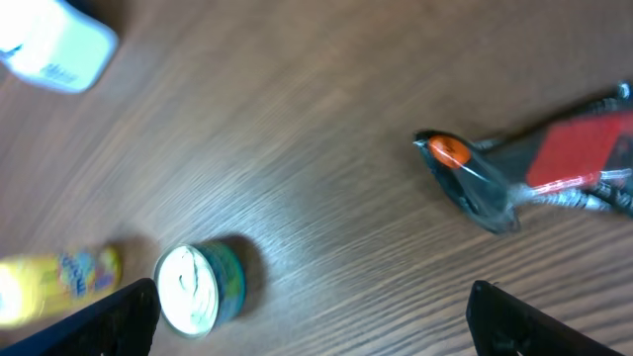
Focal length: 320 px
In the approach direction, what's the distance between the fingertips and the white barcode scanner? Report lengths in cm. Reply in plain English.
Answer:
Depth-wise, along the approach, the white barcode scanner lies in front of the fingers by 26.8 cm.
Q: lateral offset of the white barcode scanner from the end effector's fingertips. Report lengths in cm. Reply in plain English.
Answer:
The off-center distance of the white barcode scanner from the gripper centerline is 25.6 cm left.
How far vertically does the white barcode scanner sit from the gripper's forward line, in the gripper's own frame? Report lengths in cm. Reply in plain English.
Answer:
According to the wrist camera, the white barcode scanner sits relative to the claw's center line at 5.9 cm up.
